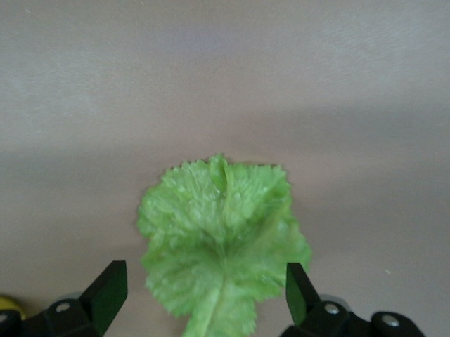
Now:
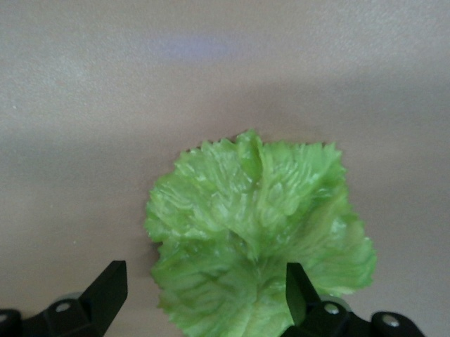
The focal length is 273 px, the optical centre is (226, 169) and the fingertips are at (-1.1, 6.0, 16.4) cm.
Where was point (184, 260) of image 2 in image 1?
[167, 252]
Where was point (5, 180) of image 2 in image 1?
[25, 187]
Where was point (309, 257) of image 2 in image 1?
[262, 250]
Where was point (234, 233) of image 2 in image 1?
[206, 232]
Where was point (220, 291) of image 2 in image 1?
[193, 276]
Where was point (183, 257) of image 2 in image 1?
[166, 249]
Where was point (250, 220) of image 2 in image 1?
[218, 221]
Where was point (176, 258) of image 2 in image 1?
[160, 250]
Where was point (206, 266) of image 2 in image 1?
[183, 257]
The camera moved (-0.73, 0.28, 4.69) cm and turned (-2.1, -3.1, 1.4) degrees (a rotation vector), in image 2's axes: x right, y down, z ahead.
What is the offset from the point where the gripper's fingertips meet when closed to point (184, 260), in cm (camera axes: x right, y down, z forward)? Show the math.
Match in image 1: (167, 252)
Lens distortion: small
Without the rotation = (167, 252) rotated by (2.1, 3.1, -1.4) degrees = (185, 242)
Disparity in y = 242 - 260 = -18 px
Pixels from centre = 242 - 169 = 73 px
Depth = (focal length * move down - pixels from centre * move ahead) / disparity = (273 * 0.28 - 73 * 4.69) / (-18) = (76.44 - 342.37) / (-18) = -265.93 / (-18) = 14.8 cm
Right of the camera = (x - centre x) * depth / focal length = (184 - 226) * 14.8 / 273 = -2.3 cm
Down from the camera = (y - centre y) * depth / focal length = (260 - 169) * 14.8 / 273 = 4.9 cm
From the fingertips = (right, down, depth) - fingertips = (-2.3, 4.9, 14.8) - (-1.1, 6.0, 16.4) = (-1.2, -1.1, -1.6) cm
If I closed now, would that point be between the fingertips? maybe
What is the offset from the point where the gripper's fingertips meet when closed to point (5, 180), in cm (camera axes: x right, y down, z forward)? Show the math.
Match in image 1: (25, 187)
Lens distortion: small
Without the rotation = (25, 187) rotated by (2.1, 3.1, -1.4) degrees = (48, 181)
Disparity in x = 48 - 5 = 43 px
Pixels from centre = 48 - 226 = -178 px
Depth = (focal length * move right - pixels from centre * move ahead) / disparity = (273 * (-0.73) - (-178) * 4.69) / 43 = (-199.29 - (-834.82)) / 43 = 635.53 / 43 = 14.8 cm
Right of the camera = (x - centre x) * depth / focal length = (5 - 226) * 14.8 / 273 = -12.0 cm
Down from the camera = (y - centre y) * depth / focal length = (180 - 169) * 14.8 / 273 = 0.6 cm
From the fingertips = (right, down, depth) - fingertips = (-12.0, 0.6, 14.8) - (-1.1, 6.0, 16.4) = (-10.9, -5.4, -1.6) cm
If I closed now, would that point be between the fingertips? no
